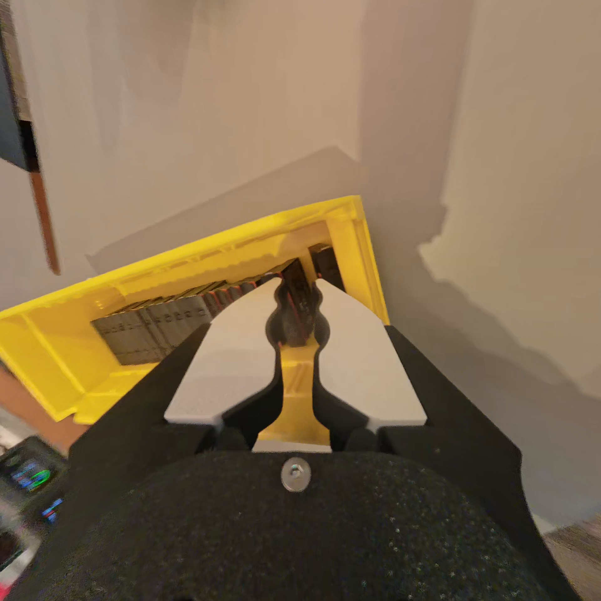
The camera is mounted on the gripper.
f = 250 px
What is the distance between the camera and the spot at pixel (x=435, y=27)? 4.7 in
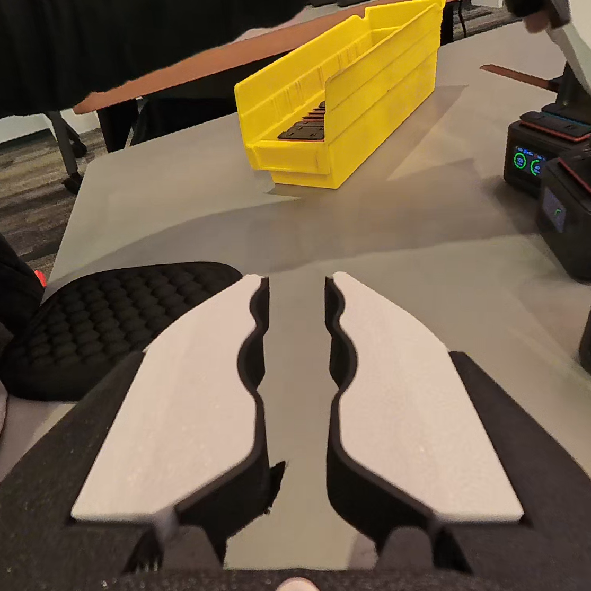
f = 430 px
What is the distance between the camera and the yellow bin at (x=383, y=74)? 17.2 in
